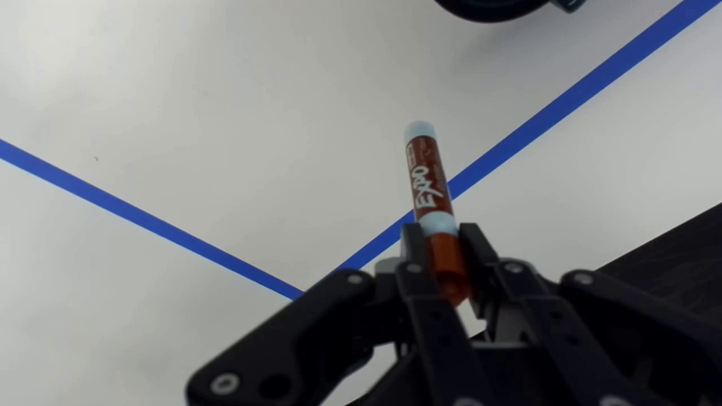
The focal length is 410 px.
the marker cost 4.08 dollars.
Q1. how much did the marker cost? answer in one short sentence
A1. the marker cost 4.08 dollars.

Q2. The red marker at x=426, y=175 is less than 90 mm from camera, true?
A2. no

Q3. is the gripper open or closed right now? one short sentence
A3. it's closed around a marker.

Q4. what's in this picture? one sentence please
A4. a black robot gripper is holding a red and white expo marker above a white surface with blue lines on it.

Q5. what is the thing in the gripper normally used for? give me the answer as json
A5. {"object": "expo marker", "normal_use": "writing or drawing on whiteboards"}

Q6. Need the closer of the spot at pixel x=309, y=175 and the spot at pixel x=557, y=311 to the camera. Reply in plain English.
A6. Depth-wise, of the spot at pixel x=309, y=175 and the spot at pixel x=557, y=311, the nearer is the spot at pixel x=557, y=311.

